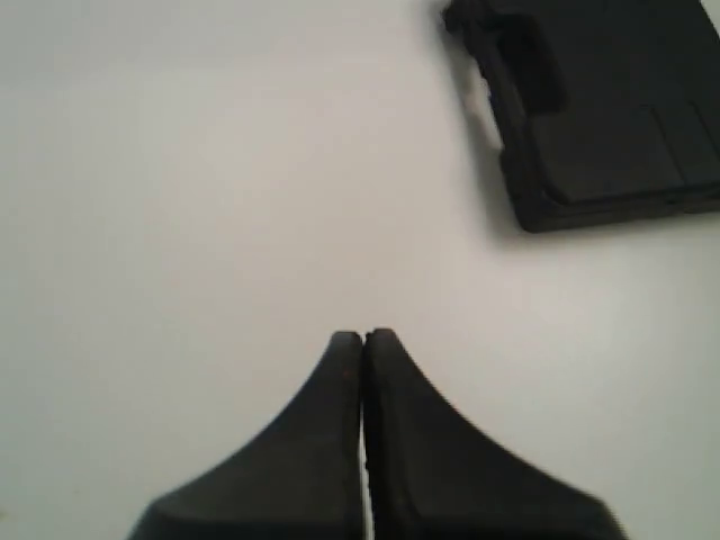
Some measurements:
Question: How should I move — left/right, up/down — so the gripper aims at the black case seen at column 605, row 84 (meters)? Count right and up as positive.
Answer: [0.198, 0.035]

Question: How far is the black case seen at column 605, row 84 beyond where the jaws currently end, along the gripper axis (meters)?
Answer: 0.366

